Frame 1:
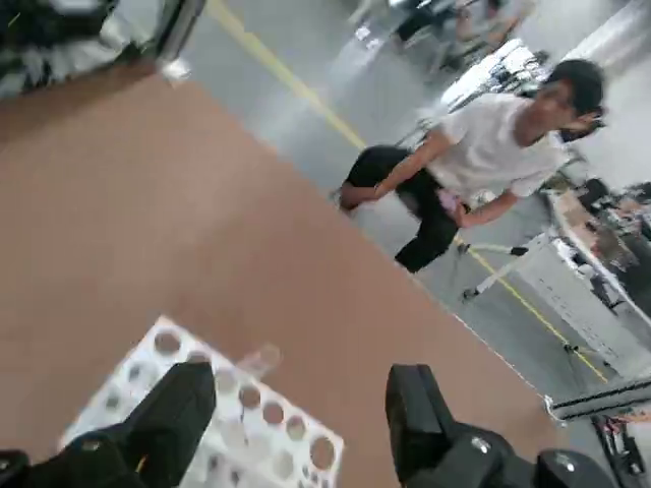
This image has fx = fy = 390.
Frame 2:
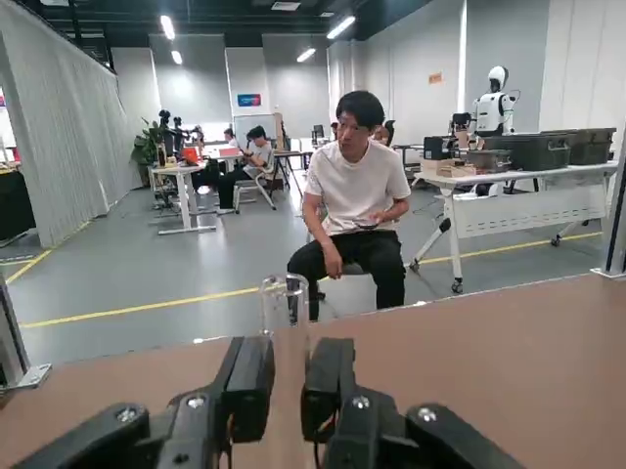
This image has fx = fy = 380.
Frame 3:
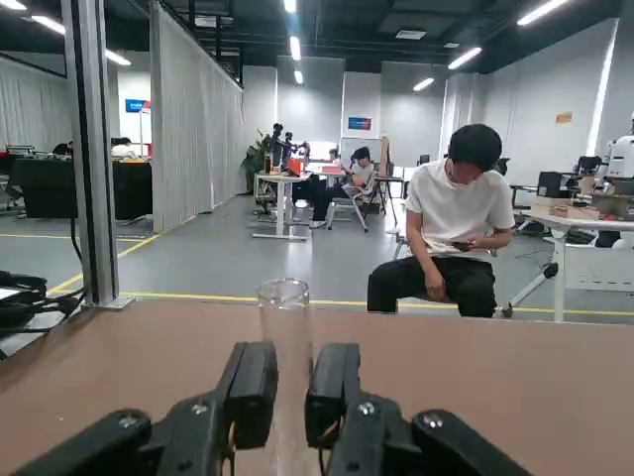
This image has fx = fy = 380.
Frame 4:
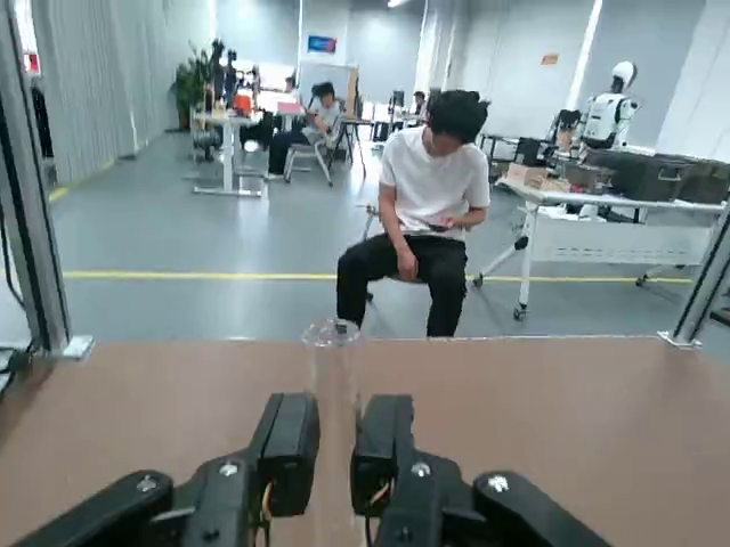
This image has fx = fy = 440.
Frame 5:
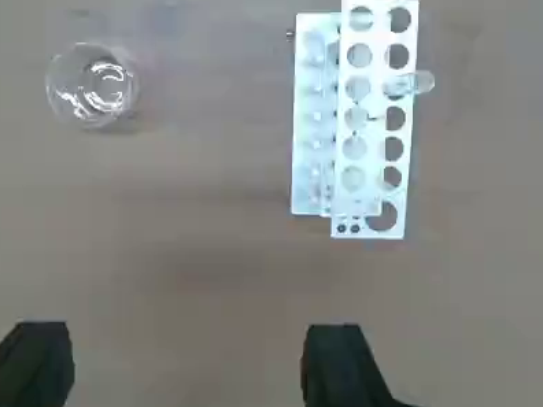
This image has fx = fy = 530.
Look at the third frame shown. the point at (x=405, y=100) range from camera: 6.537 m.
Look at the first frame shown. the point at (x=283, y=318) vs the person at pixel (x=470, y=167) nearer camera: The point at (x=283, y=318).
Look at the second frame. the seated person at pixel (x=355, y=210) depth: 1.689 m.
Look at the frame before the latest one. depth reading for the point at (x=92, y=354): 0.640 m.
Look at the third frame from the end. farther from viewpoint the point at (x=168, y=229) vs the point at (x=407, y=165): The point at (x=407, y=165).
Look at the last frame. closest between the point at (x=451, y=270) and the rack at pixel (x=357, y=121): The rack at pixel (x=357, y=121).
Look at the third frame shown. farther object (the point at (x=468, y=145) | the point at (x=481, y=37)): The point at (x=481, y=37).
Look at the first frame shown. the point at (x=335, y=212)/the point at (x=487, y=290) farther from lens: The point at (x=487, y=290).
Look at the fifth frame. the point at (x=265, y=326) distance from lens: 0.629 m.
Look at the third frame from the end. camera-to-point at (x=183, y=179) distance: 5.056 m.
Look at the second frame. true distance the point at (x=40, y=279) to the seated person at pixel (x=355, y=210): 2.905 m.
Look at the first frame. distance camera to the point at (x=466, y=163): 1.537 m.
